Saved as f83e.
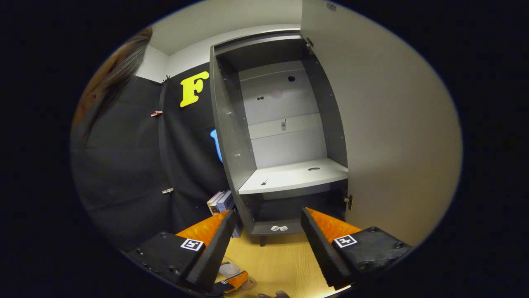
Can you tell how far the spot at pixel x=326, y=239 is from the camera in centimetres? About 7.2 cm.
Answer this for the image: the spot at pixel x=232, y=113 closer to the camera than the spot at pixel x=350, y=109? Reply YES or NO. NO.
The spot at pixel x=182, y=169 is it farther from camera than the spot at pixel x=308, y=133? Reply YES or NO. YES.
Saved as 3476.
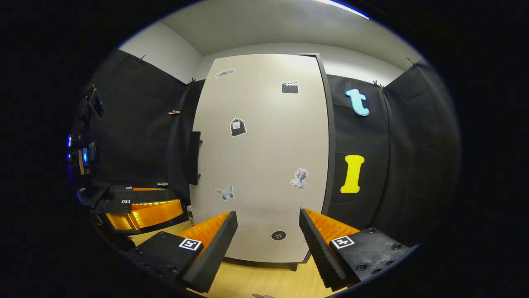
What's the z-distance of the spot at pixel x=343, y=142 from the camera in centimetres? About 76.3 cm.
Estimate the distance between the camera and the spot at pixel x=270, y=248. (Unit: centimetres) About 29.5 cm.
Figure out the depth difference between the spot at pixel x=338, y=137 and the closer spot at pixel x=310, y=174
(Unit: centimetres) About 49.5 cm.
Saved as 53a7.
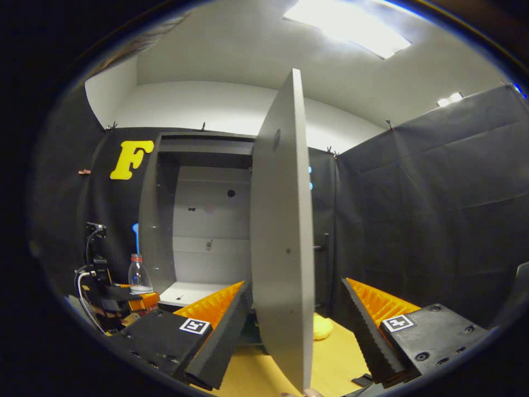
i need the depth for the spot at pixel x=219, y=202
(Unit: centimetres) About 79.0 cm.
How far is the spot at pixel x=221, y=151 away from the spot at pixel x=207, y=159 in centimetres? About 12.5 cm.
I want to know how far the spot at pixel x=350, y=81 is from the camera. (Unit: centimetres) About 143.8 cm.
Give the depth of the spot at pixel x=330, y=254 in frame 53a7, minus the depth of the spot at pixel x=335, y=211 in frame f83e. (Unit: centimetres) 64.6 cm.
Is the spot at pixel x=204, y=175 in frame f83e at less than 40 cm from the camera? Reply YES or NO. NO.
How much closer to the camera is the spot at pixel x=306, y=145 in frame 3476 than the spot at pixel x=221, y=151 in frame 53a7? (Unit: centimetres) 30.8 cm.
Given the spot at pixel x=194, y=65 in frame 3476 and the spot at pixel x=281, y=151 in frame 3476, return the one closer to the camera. The spot at pixel x=281, y=151 in frame 3476.
